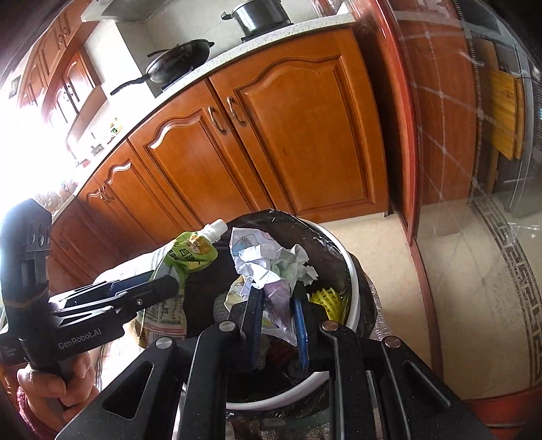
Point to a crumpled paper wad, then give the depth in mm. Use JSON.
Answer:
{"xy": [271, 264], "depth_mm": 113}

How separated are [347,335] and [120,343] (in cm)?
33.7

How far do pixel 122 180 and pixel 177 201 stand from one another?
350 millimetres

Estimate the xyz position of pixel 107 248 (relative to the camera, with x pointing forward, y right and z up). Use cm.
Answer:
(121.4, -128.8, -13.0)

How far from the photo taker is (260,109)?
0.562 m

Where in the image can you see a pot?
(257, 15)

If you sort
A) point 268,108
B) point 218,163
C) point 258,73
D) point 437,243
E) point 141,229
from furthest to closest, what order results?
point 141,229 → point 218,163 → point 268,108 → point 258,73 → point 437,243

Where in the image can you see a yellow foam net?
(325, 300)

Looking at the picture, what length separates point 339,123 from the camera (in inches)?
22.03

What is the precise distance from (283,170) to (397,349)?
71.1 centimetres

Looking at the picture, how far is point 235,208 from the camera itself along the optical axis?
877 millimetres

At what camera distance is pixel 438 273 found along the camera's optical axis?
1.374 feet

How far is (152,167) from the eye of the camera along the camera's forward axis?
761 mm

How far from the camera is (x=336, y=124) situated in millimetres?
564

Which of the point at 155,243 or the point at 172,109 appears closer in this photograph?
the point at 172,109

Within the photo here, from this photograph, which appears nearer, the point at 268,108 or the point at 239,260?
the point at 239,260

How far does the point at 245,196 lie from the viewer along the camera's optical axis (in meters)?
0.823

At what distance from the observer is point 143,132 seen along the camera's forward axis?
2.092ft

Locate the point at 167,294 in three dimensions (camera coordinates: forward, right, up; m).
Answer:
(0.139, -0.082, -0.048)

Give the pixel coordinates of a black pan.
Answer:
[180,61]

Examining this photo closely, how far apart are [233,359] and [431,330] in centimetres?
64.5
